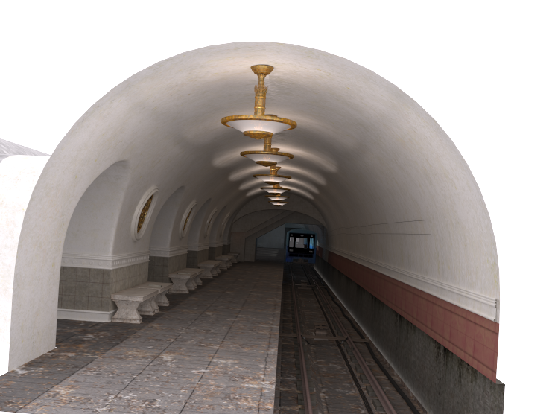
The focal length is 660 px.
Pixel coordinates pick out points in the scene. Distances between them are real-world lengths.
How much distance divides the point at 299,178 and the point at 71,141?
17.5 meters

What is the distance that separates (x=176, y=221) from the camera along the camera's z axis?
18319 mm

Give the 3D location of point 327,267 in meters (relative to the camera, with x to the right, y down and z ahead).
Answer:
(2.99, 3.55, 38.75)

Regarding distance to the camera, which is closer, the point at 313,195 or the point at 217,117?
the point at 217,117

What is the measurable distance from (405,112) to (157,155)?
17.5 feet

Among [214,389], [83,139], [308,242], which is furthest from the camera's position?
[308,242]

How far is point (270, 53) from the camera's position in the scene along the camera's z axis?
320 inches

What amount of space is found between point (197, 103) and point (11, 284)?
3901 mm

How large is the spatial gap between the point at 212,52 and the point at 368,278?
1228cm

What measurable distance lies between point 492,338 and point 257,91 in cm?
426

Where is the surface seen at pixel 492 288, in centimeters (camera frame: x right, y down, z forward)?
(249, 95, 778)

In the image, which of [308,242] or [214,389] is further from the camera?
[308,242]

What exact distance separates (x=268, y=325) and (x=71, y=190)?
17.9 ft

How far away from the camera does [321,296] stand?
29.9 metres

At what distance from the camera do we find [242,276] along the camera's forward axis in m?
25.9

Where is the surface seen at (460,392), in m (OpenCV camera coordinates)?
(2.55, 2.56, 9.20)

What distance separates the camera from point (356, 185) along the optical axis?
16669 millimetres

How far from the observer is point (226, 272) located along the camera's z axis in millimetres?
27924

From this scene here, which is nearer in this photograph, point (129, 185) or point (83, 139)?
point (83, 139)

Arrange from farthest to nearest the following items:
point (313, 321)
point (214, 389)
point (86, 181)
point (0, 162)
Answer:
point (313, 321)
point (0, 162)
point (86, 181)
point (214, 389)

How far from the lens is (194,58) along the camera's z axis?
801cm

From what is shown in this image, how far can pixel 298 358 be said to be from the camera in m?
15.0

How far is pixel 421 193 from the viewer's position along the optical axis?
10.5 meters
